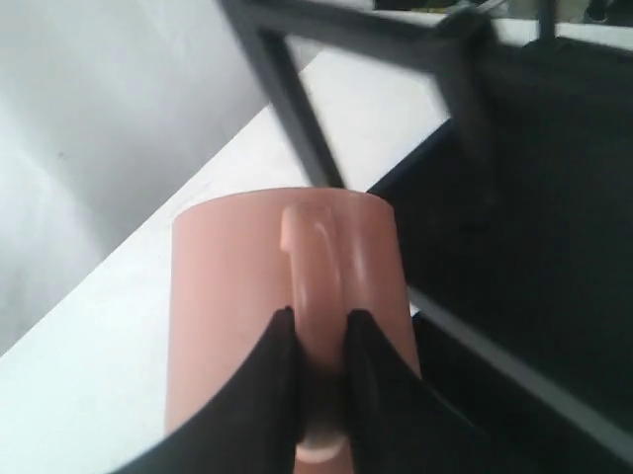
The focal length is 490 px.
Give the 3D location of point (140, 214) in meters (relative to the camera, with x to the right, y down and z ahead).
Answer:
(-0.250, -0.001, 0.703)

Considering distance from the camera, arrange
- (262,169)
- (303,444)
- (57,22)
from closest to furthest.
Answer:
(303,444) < (57,22) < (262,169)

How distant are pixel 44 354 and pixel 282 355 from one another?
1.763ft

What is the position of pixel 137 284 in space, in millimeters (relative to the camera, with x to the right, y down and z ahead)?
(-203, 80, 562)

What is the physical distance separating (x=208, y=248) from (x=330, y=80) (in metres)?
0.66

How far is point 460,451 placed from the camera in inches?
2.50

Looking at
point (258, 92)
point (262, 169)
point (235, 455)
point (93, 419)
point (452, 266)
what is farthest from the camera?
point (258, 92)

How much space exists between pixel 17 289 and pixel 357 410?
66.1 centimetres

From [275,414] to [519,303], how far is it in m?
0.19

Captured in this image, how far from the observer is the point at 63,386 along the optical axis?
0.49 meters

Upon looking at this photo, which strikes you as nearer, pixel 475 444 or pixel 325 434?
pixel 475 444

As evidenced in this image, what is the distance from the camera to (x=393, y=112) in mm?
651

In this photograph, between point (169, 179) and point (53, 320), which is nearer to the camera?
point (53, 320)

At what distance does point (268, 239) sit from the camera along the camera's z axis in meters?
0.13

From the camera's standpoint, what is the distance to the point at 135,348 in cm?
49.8

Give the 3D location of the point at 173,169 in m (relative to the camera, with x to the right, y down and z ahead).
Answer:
(-0.208, -0.068, 0.718)

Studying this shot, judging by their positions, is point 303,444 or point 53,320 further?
point 53,320

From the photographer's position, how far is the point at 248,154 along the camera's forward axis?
0.68 metres

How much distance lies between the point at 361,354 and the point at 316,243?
0.102 feet

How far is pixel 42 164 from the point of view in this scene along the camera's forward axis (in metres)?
0.58

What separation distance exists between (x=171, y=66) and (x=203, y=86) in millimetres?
57

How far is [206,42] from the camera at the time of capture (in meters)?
0.69

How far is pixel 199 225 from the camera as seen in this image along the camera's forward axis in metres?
0.14
